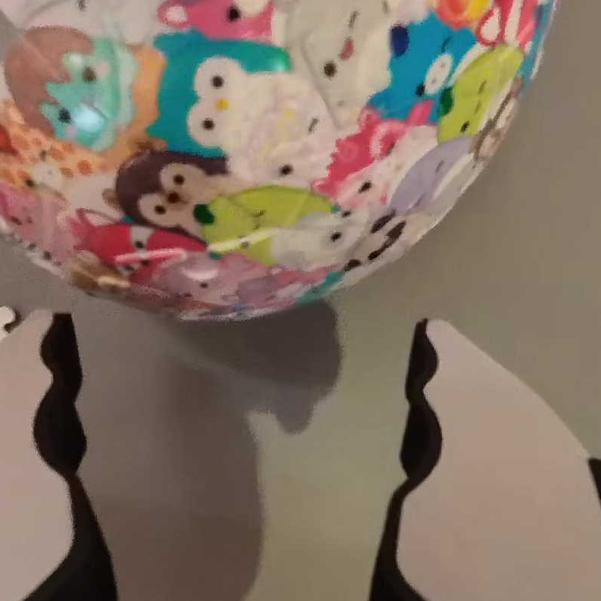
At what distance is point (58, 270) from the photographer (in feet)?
0.34

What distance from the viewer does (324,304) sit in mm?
204

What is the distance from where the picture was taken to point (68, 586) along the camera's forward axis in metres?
0.06

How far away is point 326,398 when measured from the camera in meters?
0.20

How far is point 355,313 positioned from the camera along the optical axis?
0.674 feet

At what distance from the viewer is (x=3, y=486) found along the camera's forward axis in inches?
2.98

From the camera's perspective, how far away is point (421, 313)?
0.21 m

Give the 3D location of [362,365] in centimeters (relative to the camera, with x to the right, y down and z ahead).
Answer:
(2.0, 2.3, 20.6)

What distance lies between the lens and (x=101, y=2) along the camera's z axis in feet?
0.23

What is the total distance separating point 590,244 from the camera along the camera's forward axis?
215mm
